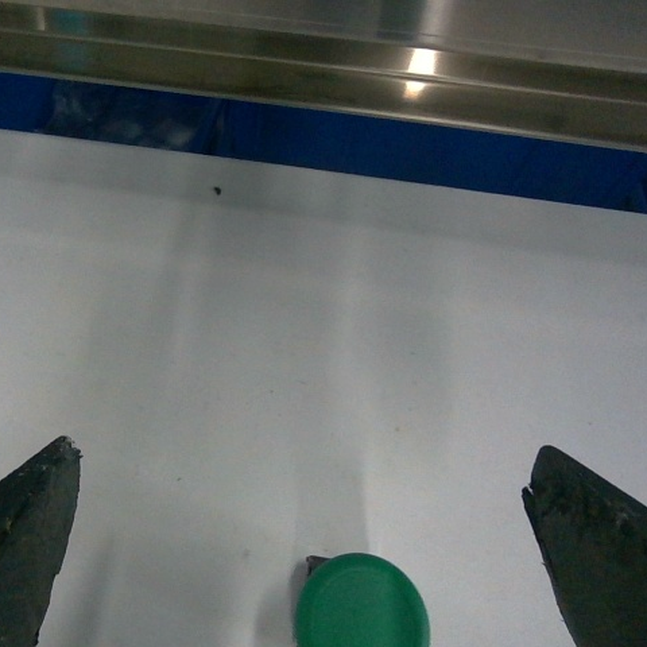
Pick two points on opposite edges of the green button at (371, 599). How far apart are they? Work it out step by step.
Physical size ≈ 3.6 cm
Edge pixels: (298, 599), (422, 599)
Apparent size = 422 - 298 = 124 px
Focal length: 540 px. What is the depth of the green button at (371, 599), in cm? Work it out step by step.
Distance from the camera = focal length * physical size / apparent size = 540 * 3.6 / 124 = 15.7 cm
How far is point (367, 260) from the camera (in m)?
0.303
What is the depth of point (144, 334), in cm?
27.8
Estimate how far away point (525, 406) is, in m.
0.262
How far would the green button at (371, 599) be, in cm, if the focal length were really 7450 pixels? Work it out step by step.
Distance from the camera = focal length * physical size / apparent size = 7450 * 3.6 / 124 = 216.3 cm
